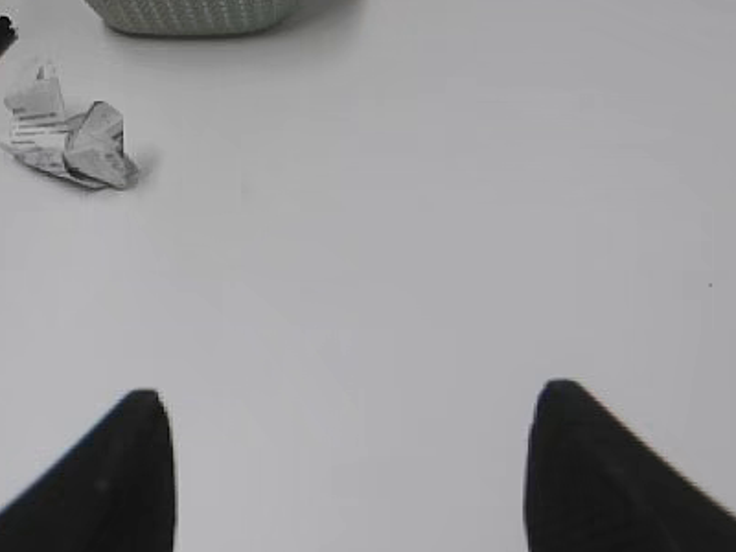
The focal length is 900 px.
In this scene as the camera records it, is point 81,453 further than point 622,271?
No

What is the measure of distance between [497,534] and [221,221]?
0.662ft

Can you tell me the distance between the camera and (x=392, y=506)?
35.4 centimetres

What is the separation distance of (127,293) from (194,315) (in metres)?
0.036

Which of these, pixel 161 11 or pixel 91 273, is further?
pixel 161 11

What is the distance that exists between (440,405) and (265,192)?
149mm

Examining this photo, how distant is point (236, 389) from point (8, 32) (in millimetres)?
296

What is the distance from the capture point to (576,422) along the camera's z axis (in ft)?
0.344

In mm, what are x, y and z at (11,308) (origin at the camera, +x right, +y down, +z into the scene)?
(-167, 15, 423)

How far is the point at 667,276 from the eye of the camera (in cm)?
41.1

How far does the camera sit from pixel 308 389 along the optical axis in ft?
1.270

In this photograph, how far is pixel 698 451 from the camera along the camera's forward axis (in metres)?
0.360

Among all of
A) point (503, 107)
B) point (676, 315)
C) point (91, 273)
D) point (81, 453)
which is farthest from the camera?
point (503, 107)

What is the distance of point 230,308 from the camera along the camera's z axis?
41.5 cm

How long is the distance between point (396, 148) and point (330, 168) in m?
0.037

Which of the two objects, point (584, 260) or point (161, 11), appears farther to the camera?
point (161, 11)

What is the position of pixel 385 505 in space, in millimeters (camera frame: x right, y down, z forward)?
(7, 90, 354)

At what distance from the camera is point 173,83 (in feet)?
1.675

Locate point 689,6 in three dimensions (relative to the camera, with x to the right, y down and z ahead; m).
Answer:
(0.184, -0.154, 0.520)

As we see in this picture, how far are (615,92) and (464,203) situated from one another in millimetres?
112

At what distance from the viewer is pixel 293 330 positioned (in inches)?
15.98

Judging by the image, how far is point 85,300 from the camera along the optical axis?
423 mm

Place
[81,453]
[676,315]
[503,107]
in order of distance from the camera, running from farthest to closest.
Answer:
[503,107], [676,315], [81,453]
